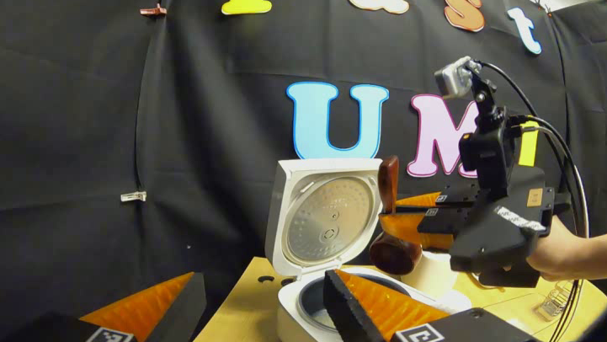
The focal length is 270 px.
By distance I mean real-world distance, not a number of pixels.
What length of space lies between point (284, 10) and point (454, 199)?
0.852 metres

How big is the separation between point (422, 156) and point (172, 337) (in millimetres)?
905

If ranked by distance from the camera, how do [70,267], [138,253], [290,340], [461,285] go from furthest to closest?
1. [138,253]
2. [461,285]
3. [70,267]
4. [290,340]

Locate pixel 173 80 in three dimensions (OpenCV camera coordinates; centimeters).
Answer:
(-43.2, -34.6, 78.1)

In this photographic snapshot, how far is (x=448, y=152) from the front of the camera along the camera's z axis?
85.2 cm

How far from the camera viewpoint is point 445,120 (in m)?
0.837

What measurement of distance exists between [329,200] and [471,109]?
2.468ft

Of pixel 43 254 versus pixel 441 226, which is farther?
pixel 43 254

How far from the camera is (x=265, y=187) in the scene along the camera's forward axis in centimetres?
85.2

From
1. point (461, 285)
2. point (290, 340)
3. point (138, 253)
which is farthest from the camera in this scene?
point (138, 253)

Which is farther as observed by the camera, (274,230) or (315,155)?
(315,155)

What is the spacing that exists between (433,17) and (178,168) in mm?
1142

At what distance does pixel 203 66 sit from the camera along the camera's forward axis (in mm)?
783

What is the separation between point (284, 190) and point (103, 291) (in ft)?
2.338

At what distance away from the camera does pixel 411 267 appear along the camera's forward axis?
36.0cm

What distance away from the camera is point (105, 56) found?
552 millimetres

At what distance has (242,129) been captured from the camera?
0.825m

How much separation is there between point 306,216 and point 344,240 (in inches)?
5.34

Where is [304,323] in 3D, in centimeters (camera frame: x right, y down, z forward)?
(1.3, 26.7, 35.5)

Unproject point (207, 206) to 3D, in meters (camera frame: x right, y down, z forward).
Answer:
(-0.316, 0.140, 0.852)

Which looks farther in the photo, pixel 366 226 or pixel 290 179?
pixel 366 226

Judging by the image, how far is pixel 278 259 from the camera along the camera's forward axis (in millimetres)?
441

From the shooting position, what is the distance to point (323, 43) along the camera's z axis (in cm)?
80.1
